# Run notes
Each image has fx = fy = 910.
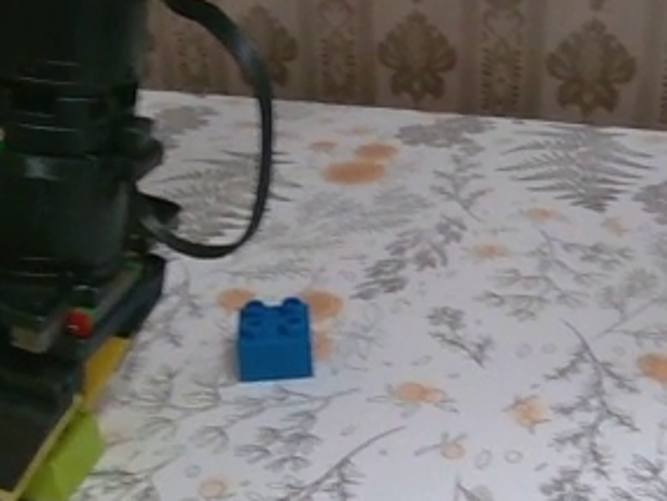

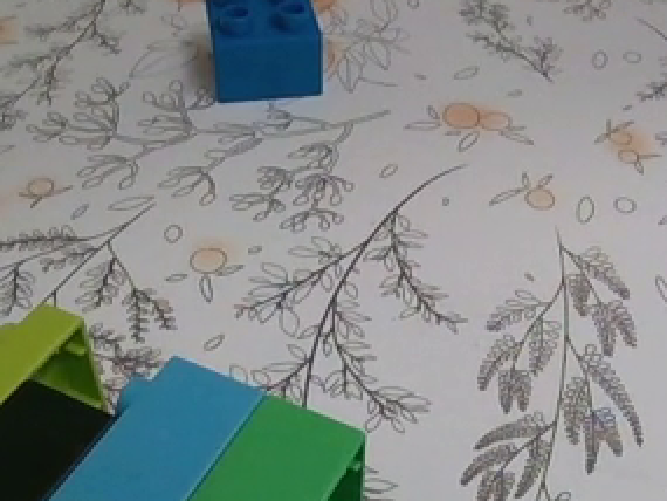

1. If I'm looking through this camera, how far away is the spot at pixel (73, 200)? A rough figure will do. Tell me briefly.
Looks like 245 millimetres.
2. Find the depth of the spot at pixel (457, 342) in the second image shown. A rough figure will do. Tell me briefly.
Somewhere near 207 millimetres.
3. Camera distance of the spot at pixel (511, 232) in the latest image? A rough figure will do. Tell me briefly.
Its depth is about 236 millimetres.
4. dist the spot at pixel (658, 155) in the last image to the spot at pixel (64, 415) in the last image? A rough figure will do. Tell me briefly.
It's about 186 millimetres.
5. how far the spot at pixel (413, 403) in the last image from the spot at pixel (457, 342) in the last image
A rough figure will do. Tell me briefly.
About 21 millimetres.
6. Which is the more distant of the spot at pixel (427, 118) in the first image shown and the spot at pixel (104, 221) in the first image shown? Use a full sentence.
The spot at pixel (427, 118) in the first image shown is farther.
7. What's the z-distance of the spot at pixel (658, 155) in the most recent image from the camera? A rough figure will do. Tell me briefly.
263 millimetres from the camera.
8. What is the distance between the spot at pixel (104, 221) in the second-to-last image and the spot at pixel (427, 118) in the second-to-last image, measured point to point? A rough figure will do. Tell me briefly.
Approximately 444 millimetres.
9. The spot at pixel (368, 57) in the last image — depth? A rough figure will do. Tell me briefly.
I'd say 301 millimetres.
